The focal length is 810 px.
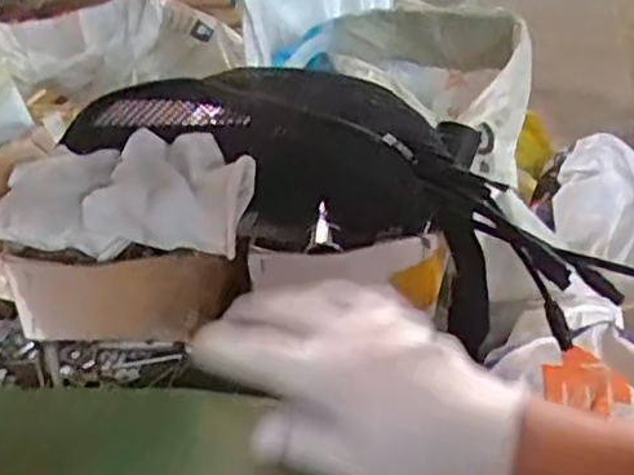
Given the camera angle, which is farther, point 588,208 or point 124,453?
point 588,208

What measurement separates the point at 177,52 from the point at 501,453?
1199 mm

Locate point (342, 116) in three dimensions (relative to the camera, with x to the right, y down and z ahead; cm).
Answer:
(1.7, -7.9, 52.5)

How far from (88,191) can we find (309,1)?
0.656 metres

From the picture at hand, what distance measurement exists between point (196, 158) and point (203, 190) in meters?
0.026

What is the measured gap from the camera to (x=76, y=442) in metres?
0.447

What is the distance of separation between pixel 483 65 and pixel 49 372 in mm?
633

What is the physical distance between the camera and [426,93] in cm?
101.0

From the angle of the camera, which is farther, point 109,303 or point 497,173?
point 497,173

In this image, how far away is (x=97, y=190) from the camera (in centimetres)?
52.0

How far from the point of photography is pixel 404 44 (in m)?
0.948

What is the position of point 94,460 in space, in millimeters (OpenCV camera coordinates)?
(-119, 119, 435)

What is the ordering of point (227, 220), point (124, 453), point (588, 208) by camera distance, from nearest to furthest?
point (124, 453) < point (227, 220) < point (588, 208)

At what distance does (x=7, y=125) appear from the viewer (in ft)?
1.850

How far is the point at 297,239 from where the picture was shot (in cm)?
53.3

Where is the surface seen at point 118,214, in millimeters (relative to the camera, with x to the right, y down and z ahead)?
(-125, -14, 511)

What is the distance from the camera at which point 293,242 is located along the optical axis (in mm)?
523

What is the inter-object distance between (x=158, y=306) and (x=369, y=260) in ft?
0.448

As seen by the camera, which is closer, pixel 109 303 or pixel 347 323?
pixel 347 323

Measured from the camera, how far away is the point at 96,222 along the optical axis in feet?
1.669

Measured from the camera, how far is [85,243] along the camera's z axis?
1.698ft

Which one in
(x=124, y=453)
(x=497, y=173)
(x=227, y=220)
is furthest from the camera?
(x=497, y=173)

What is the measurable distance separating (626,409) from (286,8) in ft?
2.421
